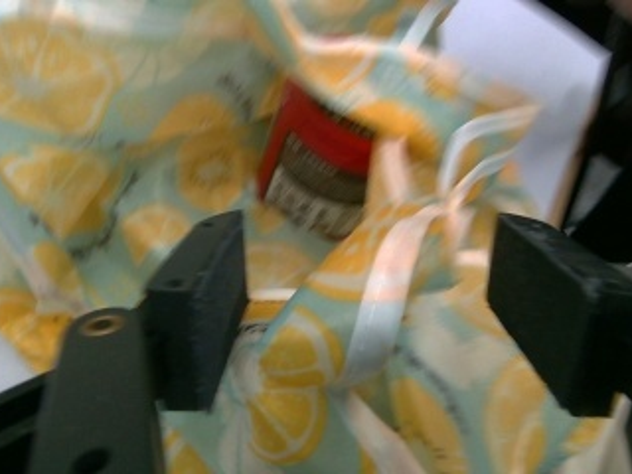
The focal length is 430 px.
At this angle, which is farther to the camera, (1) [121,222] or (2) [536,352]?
(1) [121,222]

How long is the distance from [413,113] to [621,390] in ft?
0.354

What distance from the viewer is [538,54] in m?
0.393

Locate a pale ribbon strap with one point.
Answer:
[401, 267]

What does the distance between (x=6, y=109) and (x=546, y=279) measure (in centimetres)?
16.2

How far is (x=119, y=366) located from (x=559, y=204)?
312mm

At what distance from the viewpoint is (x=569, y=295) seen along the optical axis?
7.2 centimetres

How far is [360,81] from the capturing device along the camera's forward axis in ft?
0.468

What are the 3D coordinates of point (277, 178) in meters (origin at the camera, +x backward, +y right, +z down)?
(-0.188, -0.017, -0.026)

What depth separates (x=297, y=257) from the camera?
0.195m

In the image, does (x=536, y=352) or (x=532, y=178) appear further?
(x=532, y=178)

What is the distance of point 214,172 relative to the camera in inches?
7.58

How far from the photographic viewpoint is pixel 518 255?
3.41 inches

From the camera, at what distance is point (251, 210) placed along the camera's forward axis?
0.198 metres

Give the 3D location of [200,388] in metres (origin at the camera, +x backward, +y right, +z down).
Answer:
(-0.076, -0.020, 0.027)

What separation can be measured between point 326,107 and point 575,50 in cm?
40.1

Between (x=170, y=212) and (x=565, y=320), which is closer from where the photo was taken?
(x=565, y=320)

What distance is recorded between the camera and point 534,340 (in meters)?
0.082
